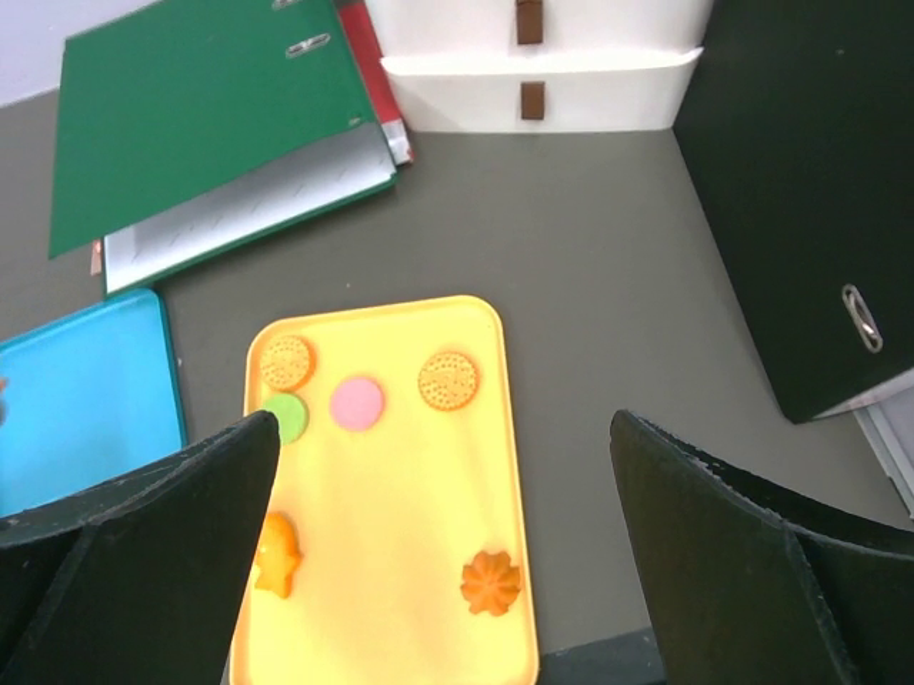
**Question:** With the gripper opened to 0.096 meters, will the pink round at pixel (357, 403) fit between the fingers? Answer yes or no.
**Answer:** yes

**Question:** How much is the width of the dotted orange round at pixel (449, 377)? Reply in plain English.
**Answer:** Width-wise, the dotted orange round at pixel (449, 377) comes in at 0.048 meters.

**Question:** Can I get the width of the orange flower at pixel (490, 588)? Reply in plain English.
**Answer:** The physical width of the orange flower at pixel (490, 588) comes out to 0.040 meters.

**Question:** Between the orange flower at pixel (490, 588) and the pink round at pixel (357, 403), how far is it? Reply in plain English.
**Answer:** The actual distance between the pink round at pixel (357, 403) and the orange flower at pixel (490, 588) is close to 0.176 meters.

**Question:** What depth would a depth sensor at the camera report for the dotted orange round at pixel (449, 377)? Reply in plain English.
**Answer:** The z-distance from the camera to the dotted orange round at pixel (449, 377) is 0.454 meters.

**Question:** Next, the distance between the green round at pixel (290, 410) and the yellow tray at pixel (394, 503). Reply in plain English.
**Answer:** The distance separating the green round at pixel (290, 410) and the yellow tray at pixel (394, 503) is roughly 0.117 meters.

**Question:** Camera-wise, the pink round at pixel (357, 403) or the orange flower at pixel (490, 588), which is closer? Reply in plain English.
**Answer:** Comparing the pink round at pixel (357, 403) with the orange flower at pixel (490, 588), the nearer to the camera is the orange flower.

